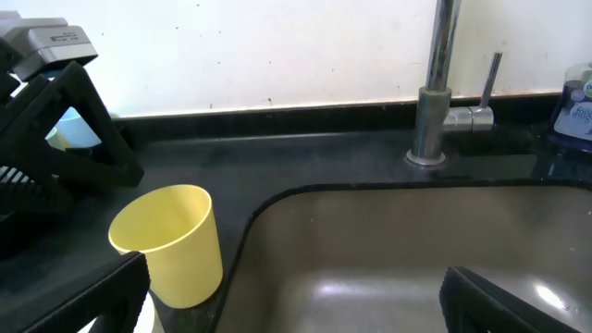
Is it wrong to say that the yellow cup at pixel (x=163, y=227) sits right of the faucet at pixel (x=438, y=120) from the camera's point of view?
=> Yes
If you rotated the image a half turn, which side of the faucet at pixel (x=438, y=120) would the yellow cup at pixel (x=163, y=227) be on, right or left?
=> Right
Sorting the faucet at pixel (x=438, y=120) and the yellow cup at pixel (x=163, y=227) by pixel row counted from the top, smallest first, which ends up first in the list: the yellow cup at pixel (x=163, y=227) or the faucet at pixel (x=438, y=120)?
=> The faucet
